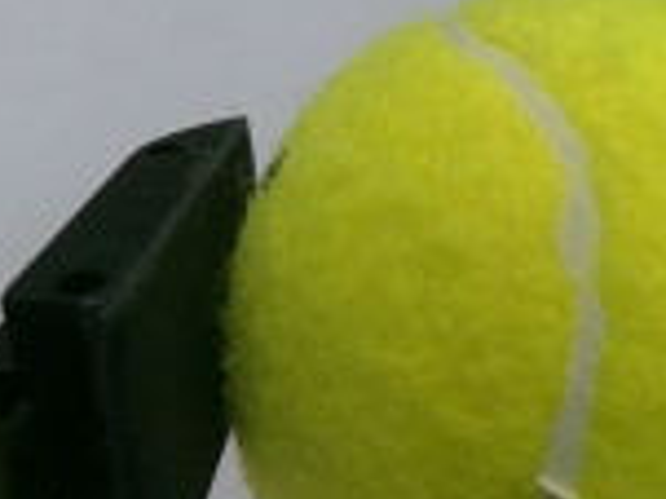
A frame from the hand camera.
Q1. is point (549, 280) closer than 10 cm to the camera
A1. Yep.

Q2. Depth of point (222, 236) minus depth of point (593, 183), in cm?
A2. 3.0

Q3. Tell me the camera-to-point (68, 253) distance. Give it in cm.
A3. 8.7

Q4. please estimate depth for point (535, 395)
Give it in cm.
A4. 7.1

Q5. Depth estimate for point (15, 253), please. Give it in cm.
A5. 26.9

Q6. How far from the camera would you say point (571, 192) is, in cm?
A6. 7.2

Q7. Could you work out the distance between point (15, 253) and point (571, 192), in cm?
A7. 22.0

